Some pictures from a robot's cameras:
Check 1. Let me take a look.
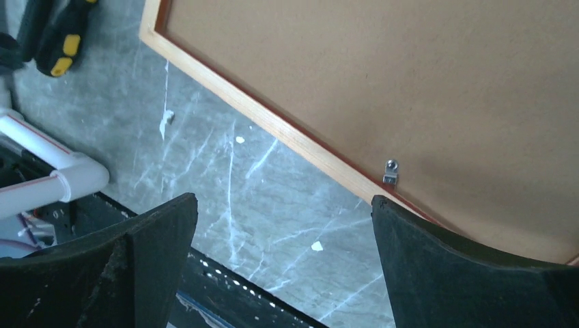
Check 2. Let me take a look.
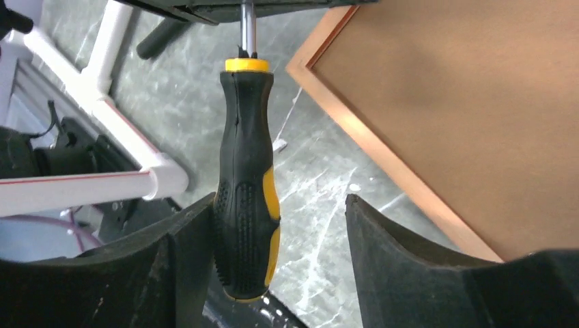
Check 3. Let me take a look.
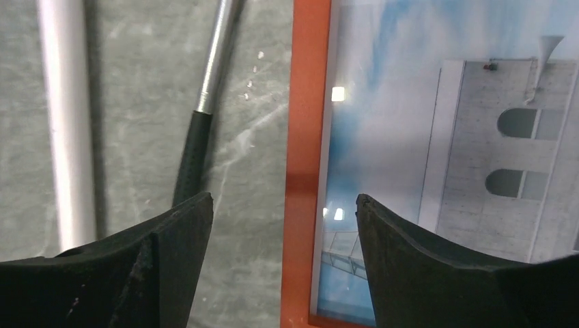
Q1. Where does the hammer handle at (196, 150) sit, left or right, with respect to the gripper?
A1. left

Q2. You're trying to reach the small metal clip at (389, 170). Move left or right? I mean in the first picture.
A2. right

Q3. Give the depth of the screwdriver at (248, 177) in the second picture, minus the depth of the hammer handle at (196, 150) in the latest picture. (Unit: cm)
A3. -10.1

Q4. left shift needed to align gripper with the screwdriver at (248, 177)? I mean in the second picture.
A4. yes

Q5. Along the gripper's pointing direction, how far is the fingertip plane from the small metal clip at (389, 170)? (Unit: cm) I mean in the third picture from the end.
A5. 3.4

